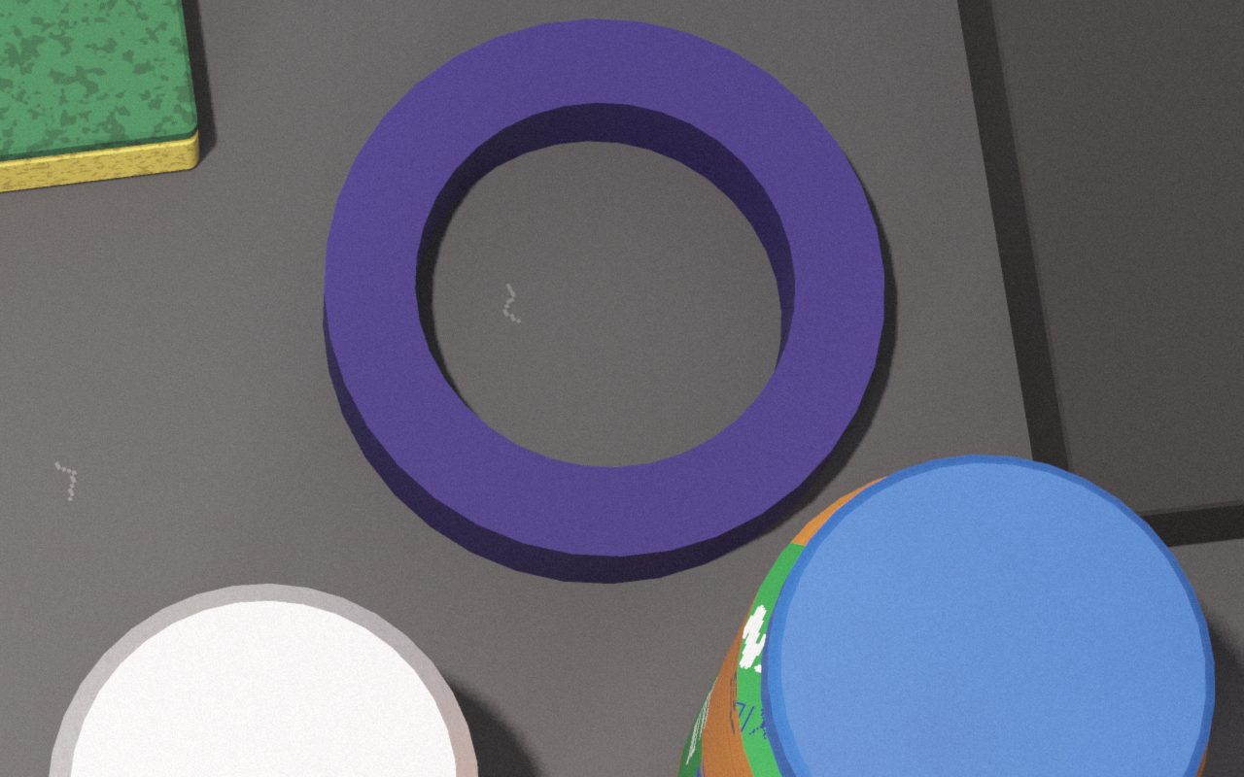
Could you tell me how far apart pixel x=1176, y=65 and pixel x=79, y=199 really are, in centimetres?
Approximately 22.5 cm.
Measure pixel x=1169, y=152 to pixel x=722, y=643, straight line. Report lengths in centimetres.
approx 13.3 cm
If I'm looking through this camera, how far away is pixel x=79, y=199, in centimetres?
Maybe 86.5 cm.
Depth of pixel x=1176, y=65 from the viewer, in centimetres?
Pixel x=1176, y=65 sits about 85.6 cm away.
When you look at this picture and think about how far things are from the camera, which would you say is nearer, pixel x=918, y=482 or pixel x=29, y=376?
That's pixel x=918, y=482.
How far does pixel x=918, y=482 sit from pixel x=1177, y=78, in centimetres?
Estimated: 17.4 cm.
